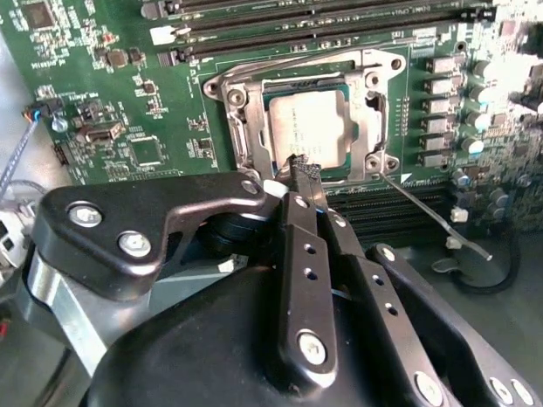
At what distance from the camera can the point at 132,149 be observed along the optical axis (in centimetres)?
19.6

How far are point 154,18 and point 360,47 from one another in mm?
94

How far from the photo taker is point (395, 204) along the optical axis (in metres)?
0.215

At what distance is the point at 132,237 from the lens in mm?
73

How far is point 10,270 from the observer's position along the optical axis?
0.763 feet

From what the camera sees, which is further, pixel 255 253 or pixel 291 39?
pixel 291 39

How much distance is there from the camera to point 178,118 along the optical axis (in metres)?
0.187

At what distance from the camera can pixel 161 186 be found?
0.307ft

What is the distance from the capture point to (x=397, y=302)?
3.47 inches

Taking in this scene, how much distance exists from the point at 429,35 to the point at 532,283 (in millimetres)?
150

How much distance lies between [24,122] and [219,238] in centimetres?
17.1

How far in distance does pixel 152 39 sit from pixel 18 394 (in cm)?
18.8

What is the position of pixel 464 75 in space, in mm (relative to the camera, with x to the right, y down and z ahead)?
(100, -66, 176)

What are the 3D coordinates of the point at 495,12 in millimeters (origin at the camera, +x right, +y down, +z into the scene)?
(96, -82, 145)

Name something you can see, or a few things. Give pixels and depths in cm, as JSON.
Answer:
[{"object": "chip", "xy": [306, 124], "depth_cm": 18.0}, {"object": "cover", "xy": [364, 134], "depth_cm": 17.6}, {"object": "board", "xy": [99, 80], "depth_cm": 17.6}]

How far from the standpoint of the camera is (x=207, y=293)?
7.5 centimetres

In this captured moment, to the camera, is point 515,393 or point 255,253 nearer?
point 515,393

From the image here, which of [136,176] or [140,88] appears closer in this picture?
[140,88]
